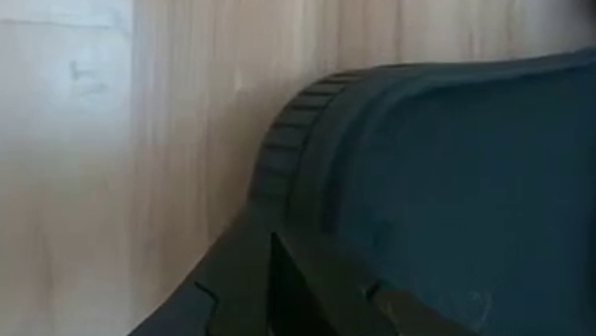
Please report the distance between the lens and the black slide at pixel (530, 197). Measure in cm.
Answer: 18.4 cm
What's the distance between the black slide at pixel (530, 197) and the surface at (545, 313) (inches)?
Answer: 1.5 in
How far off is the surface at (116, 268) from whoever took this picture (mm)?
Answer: 121 mm
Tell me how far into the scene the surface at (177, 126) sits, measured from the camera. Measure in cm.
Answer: 12.6 cm
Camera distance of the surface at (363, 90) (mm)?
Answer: 137 mm
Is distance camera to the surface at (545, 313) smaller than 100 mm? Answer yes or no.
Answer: no
